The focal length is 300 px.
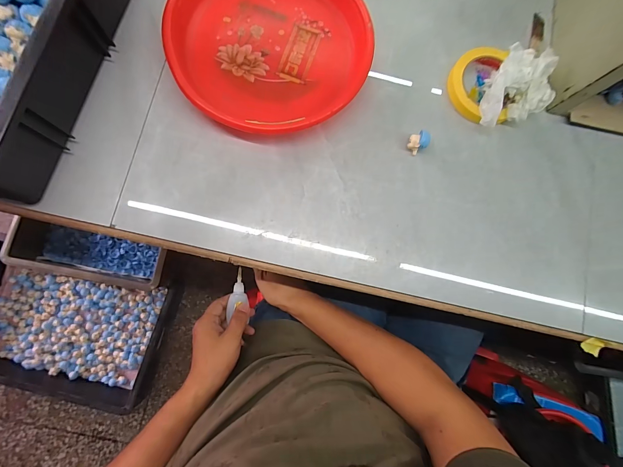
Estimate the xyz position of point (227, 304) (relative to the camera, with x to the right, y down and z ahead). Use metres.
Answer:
(-0.133, 0.113, 0.474)

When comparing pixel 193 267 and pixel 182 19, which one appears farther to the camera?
pixel 193 267

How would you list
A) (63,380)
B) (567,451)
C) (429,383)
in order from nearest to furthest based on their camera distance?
(429,383) < (567,451) < (63,380)

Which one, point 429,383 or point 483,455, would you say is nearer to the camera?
point 483,455

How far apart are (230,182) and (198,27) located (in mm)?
207

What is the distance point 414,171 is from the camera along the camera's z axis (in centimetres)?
39.1

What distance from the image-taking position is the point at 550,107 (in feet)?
1.335

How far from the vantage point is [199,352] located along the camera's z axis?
41.6cm

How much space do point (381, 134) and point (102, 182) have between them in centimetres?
35.3

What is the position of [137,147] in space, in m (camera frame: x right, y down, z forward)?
(-0.215, -0.106, 0.367)

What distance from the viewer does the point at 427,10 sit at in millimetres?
423

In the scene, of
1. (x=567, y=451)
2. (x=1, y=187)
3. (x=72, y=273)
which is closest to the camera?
(x=1, y=187)

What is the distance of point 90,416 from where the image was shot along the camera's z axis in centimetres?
95.5

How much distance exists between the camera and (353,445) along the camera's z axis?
12.05 inches

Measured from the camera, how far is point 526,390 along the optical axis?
63.9 centimetres

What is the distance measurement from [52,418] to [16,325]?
0.318m

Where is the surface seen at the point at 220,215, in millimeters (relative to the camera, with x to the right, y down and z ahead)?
(-110, -22, 362)

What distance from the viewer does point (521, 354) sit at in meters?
1.061

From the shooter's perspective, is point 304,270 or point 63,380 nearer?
point 304,270

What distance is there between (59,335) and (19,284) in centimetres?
21.8

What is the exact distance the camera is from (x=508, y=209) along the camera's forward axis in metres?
0.394

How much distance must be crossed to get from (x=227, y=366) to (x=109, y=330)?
2.624 feet

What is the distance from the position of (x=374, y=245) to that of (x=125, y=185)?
0.313 metres
